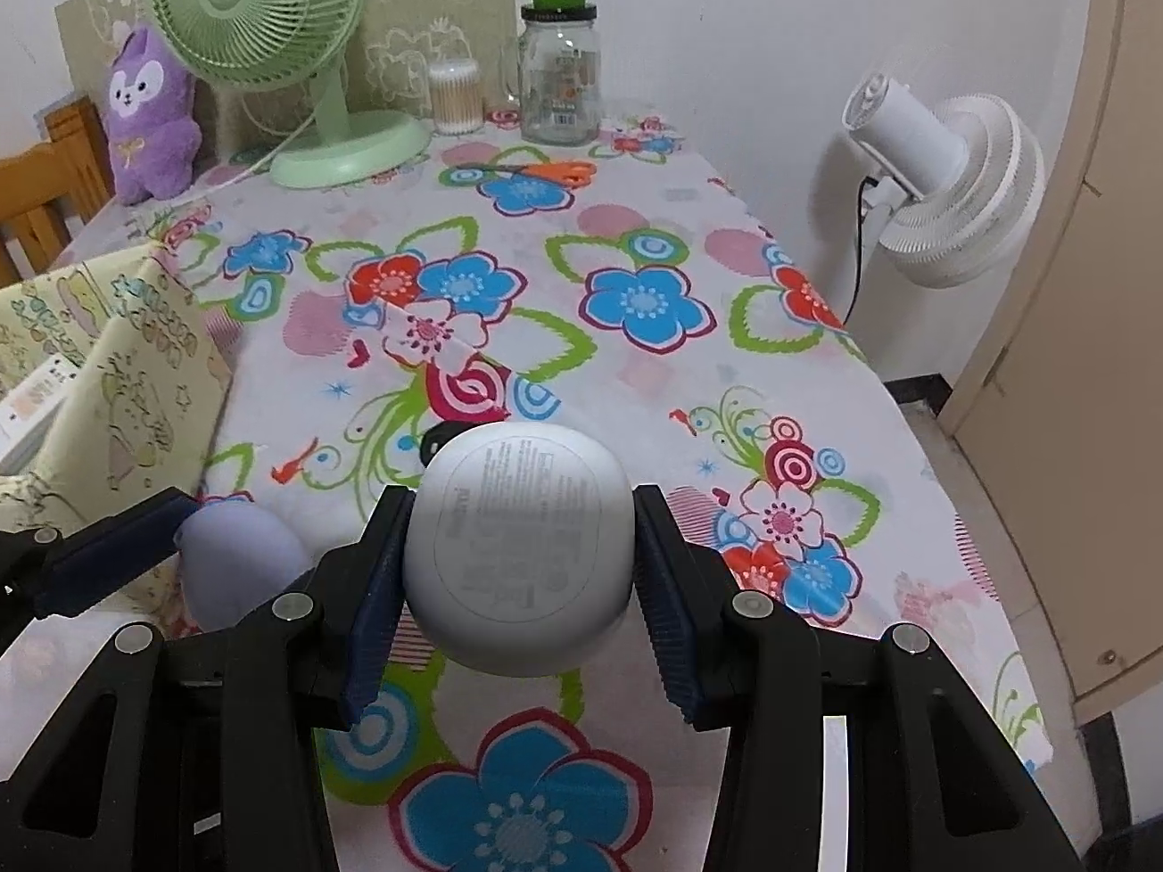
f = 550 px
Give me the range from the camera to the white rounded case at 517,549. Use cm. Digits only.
9.3
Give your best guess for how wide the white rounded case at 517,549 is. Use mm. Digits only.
42
